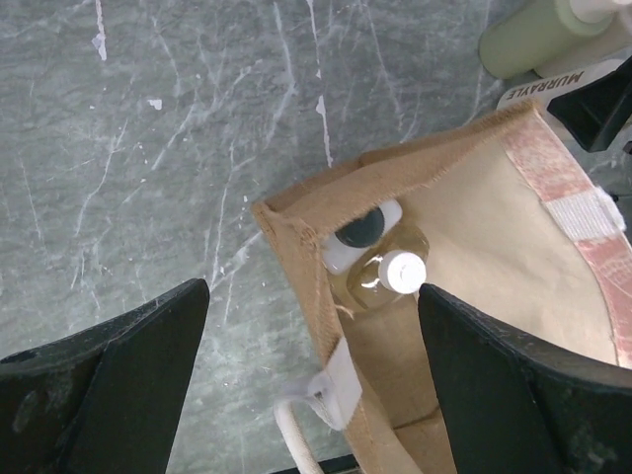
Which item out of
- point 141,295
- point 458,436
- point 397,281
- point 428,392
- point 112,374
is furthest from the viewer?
point 428,392

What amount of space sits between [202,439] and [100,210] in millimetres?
278

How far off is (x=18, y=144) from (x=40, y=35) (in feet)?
0.367

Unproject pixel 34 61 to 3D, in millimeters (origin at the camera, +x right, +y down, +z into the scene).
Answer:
(-281, -178, 382)

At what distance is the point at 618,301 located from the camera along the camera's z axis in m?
0.271

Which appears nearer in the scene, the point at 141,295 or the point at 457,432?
the point at 457,432

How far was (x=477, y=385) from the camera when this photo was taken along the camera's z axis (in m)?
0.105

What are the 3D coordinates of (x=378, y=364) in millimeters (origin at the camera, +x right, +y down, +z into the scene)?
(78, 152, 470)

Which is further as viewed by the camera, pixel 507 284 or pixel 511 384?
pixel 507 284

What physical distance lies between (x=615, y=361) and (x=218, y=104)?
1.407 ft

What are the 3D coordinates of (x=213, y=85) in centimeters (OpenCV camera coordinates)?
(-11.0, -16.8, 41.8)

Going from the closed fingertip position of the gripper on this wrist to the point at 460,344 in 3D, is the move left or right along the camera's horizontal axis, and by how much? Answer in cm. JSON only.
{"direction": "right", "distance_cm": 4.3}

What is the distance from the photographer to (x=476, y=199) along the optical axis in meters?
0.286

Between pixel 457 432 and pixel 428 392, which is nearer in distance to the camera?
pixel 457 432

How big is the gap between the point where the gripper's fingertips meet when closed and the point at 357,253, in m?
0.142

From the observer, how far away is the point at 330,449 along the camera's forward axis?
18.38 inches

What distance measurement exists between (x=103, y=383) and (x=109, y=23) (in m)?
0.446

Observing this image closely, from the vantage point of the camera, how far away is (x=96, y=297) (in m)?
0.405

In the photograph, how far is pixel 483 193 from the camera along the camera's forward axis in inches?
10.84

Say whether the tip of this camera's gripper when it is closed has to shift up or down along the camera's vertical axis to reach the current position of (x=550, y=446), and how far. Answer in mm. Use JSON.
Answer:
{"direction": "down", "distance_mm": 22}

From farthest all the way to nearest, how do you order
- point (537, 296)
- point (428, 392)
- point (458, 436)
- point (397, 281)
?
1. point (428, 392)
2. point (537, 296)
3. point (397, 281)
4. point (458, 436)

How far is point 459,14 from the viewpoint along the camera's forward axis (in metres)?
0.471

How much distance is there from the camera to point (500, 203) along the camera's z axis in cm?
27.1

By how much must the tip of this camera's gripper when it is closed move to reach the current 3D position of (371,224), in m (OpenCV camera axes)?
(0.039, -0.029, 0.123)

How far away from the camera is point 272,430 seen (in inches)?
17.76

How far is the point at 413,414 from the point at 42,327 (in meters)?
0.433

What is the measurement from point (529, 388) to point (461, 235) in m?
0.268
